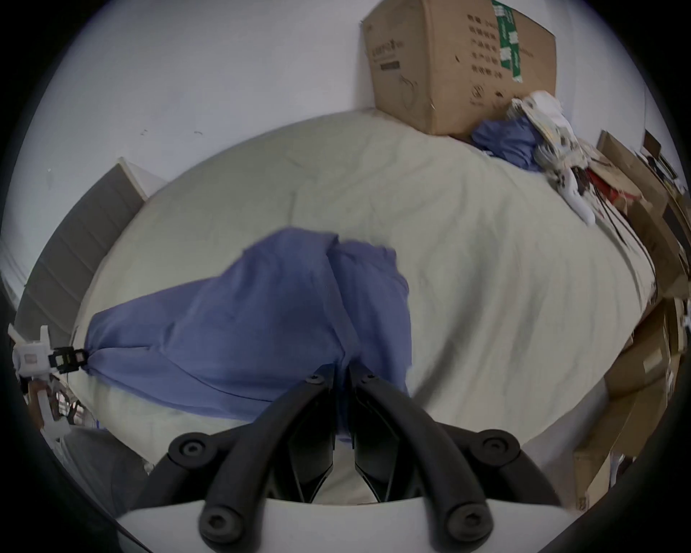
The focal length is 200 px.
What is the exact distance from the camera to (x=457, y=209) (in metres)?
0.229

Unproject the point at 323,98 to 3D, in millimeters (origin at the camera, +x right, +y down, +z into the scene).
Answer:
(-110, -870, 746)

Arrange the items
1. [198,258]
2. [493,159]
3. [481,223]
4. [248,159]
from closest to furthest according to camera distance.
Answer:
[481,223]
[198,258]
[493,159]
[248,159]

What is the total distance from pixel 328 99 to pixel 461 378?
114.8 cm

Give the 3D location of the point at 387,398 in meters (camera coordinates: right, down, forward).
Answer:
(0.016, 0.047, 0.070)

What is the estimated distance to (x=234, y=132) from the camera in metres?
0.784

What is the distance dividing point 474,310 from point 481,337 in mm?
25

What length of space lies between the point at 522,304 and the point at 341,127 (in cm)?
68.3

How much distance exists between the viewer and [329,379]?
0.087 metres

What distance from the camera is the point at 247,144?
0.706 meters

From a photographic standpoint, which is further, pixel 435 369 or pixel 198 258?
pixel 198 258

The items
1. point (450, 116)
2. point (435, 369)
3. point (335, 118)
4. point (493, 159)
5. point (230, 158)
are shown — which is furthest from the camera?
point (335, 118)

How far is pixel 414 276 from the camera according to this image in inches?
7.21

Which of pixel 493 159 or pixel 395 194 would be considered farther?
pixel 493 159

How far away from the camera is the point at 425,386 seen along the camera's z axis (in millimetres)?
126

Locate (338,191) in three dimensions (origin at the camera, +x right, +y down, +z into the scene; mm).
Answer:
(-10, -129, 291)

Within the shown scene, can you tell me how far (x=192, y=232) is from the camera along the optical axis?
0.322 m

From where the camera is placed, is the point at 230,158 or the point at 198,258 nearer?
the point at 198,258

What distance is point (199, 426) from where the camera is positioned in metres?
0.125

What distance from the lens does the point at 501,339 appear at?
13.0 centimetres

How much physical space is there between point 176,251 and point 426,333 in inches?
16.56

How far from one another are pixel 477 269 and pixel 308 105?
106.9 cm

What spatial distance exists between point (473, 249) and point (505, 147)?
35.0 centimetres
